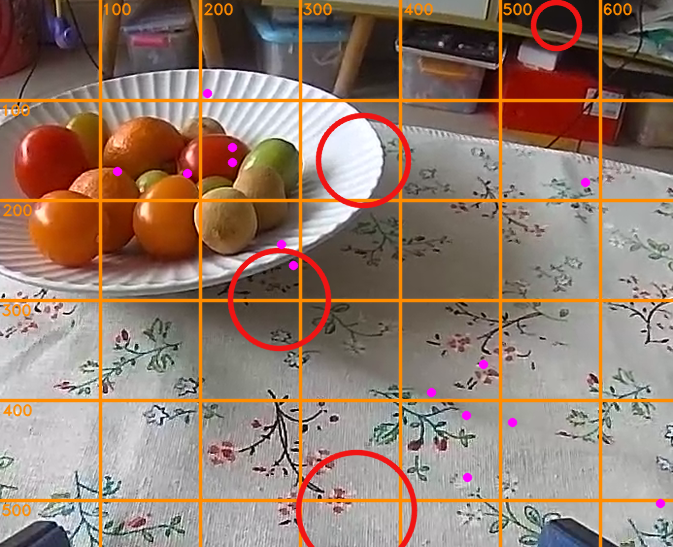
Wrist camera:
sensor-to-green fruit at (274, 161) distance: 32.5 centimeters
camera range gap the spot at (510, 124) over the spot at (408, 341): 92.8 centimeters
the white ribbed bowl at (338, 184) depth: 32.7 centimeters
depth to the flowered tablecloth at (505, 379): 28.9 centimeters
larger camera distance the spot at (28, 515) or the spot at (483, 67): the spot at (483, 67)
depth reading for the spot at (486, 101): 128.0 centimeters
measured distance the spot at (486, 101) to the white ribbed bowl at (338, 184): 102.9 centimeters
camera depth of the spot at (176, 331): 29.0 centimeters
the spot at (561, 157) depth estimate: 44.4 centimeters
